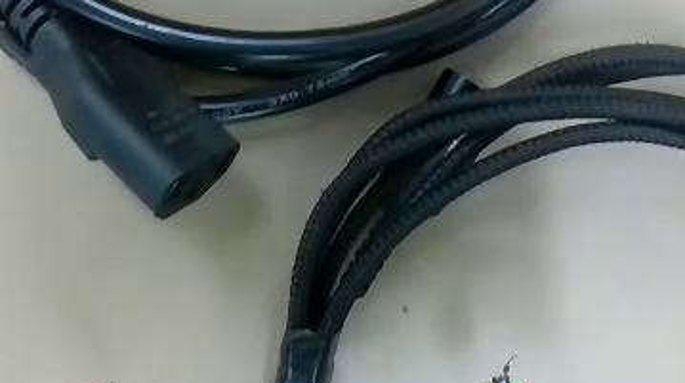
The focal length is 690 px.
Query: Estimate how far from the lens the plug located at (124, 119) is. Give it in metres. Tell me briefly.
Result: The plug located at (124, 119) has a depth from the camera of 0.124 m.
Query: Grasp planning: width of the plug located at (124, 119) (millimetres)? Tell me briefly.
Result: The width across the plug located at (124, 119) works out to 22 mm.
